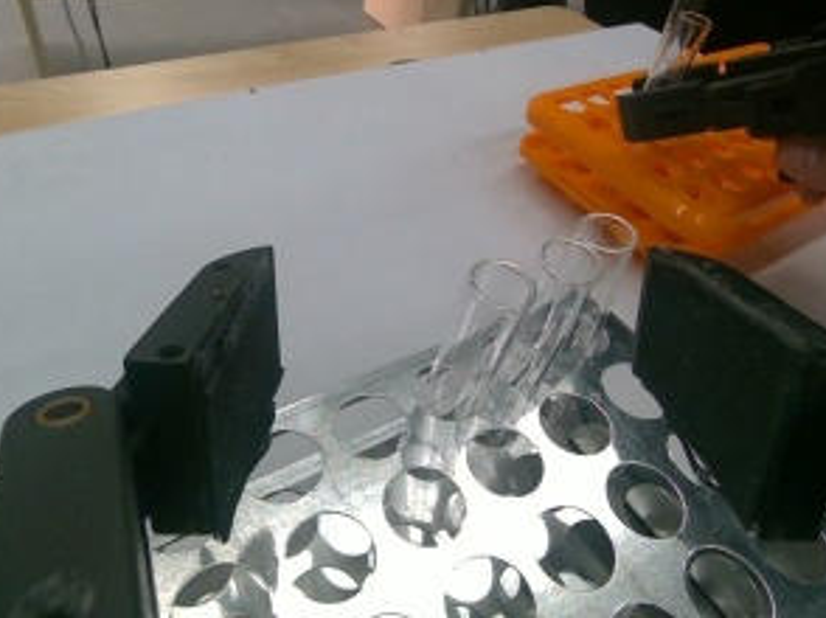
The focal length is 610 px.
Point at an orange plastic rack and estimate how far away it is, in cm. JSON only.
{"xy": [695, 189], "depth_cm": 29.5}
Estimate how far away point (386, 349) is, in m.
0.259
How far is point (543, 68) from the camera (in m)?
0.484
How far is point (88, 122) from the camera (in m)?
0.358
